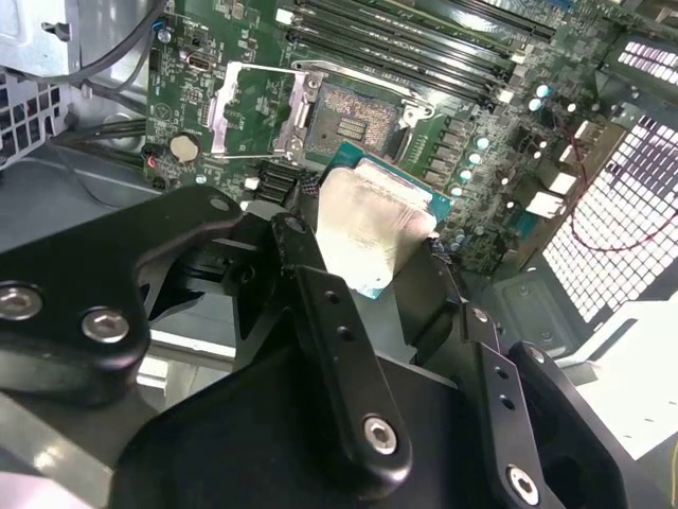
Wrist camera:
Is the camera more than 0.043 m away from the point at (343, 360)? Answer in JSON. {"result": true}
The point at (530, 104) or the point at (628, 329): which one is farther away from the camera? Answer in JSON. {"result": "point at (530, 104)"}
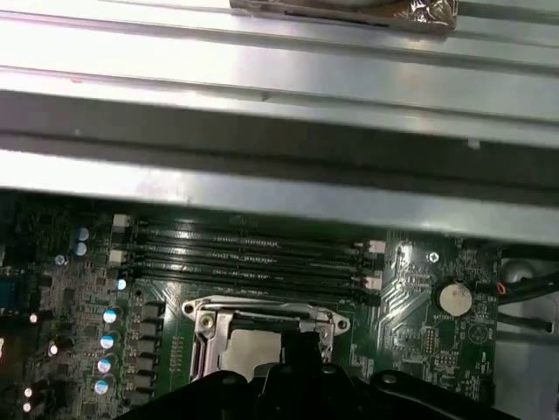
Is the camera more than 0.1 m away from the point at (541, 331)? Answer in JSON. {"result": true}
